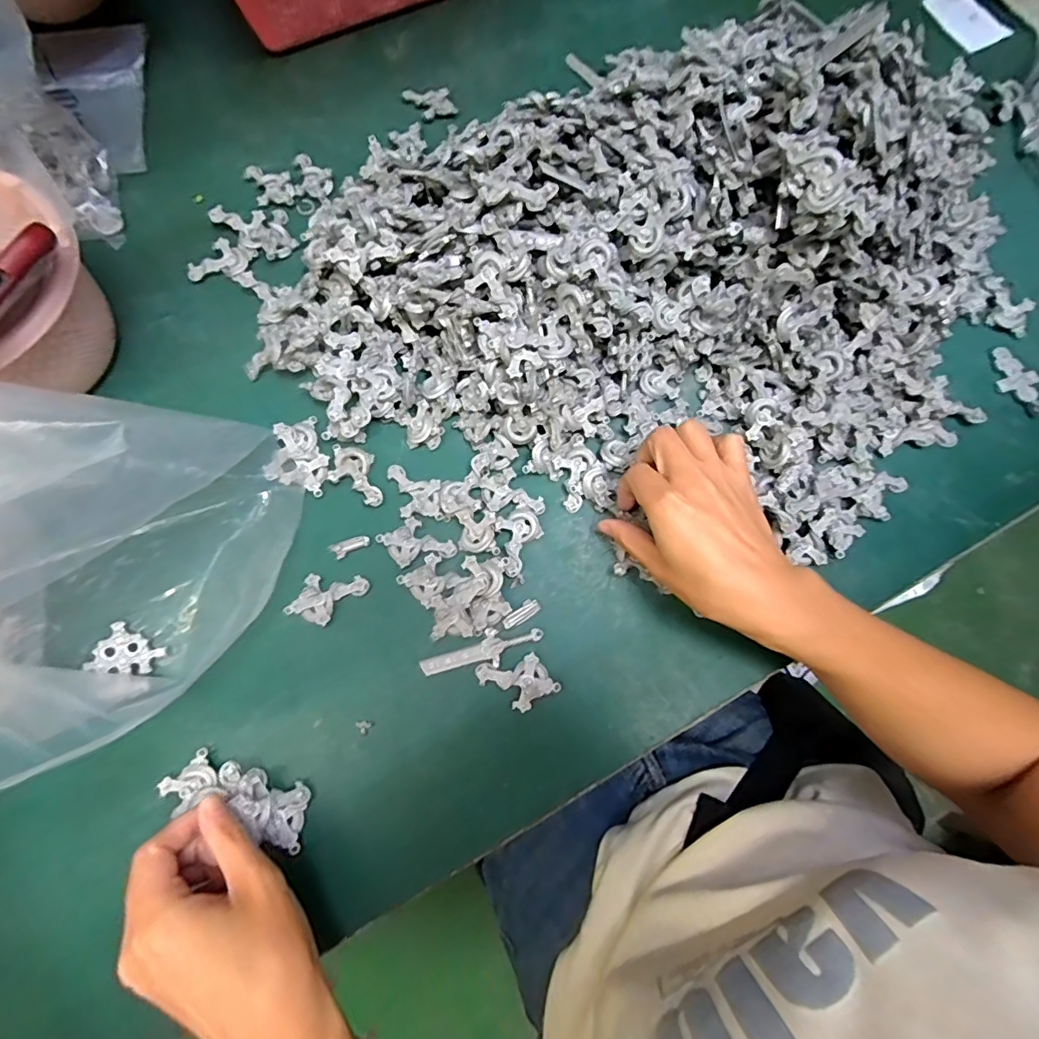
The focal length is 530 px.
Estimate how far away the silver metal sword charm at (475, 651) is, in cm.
33.8
